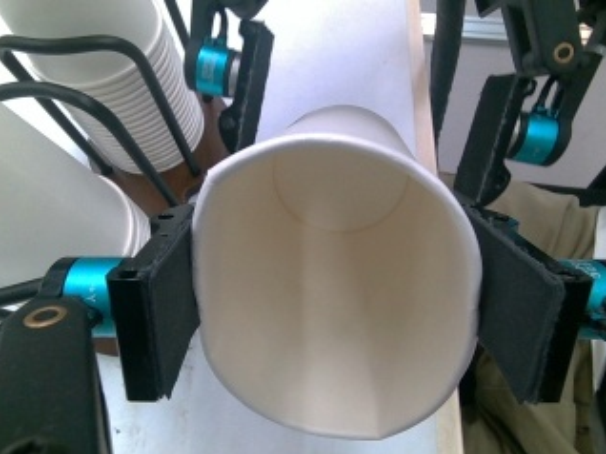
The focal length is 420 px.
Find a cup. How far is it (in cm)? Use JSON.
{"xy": [338, 266], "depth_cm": 15.4}
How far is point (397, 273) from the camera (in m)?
0.13
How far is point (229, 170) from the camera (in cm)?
8.3
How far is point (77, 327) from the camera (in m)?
0.07
